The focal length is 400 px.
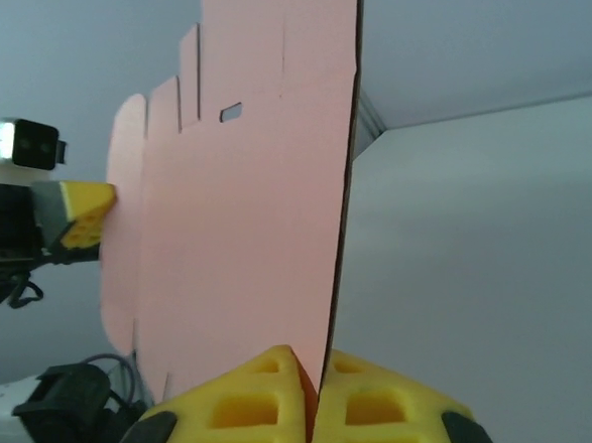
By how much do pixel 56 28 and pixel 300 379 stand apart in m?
0.816

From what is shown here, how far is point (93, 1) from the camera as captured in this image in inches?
27.20

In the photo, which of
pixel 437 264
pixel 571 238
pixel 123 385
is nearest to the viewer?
pixel 571 238

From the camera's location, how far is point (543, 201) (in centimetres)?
40.7

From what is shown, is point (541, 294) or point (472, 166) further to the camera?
point (472, 166)

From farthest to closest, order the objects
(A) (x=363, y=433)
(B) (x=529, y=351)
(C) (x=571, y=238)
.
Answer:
1. (C) (x=571, y=238)
2. (B) (x=529, y=351)
3. (A) (x=363, y=433)

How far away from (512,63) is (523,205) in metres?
0.287

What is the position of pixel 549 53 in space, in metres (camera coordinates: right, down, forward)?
(0.353, -0.234, 0.534)

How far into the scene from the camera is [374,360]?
0.389m

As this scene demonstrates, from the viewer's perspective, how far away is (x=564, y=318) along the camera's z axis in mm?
299

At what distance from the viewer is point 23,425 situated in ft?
1.419

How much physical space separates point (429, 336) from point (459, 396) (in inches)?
2.73

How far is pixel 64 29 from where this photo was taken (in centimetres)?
68.1

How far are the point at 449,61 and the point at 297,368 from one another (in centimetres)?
71.3

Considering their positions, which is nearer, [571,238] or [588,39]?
[571,238]

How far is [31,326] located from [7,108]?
0.398 meters

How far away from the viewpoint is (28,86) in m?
0.671

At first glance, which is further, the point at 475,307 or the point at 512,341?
the point at 475,307

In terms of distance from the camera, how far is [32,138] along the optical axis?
0.354 metres

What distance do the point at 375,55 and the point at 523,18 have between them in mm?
311

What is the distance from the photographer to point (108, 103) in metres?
0.719

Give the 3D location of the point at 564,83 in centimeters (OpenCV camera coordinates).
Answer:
(38.3, -19.8, 54.7)

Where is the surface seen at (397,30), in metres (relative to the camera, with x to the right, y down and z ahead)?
(0.185, -0.347, 0.702)
